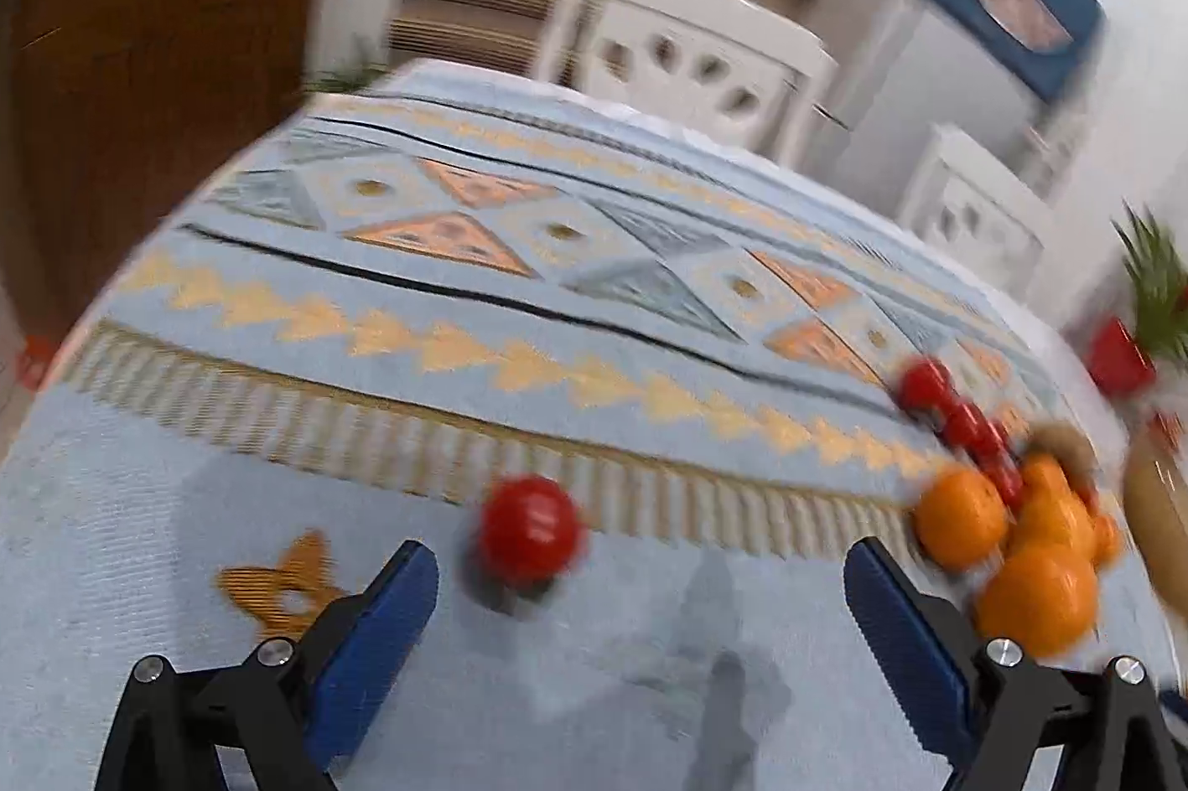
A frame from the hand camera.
the cherry tomato at pixel column 533, row 533 z distance from camera (inches) = 4.4
farther from lens, the patterned cloth at pixel column 430, row 291 or the red tomato at pixel column 966, row 423 = red tomato
the cherry tomato at pixel column 533, row 533 width across (inches) = 1.0
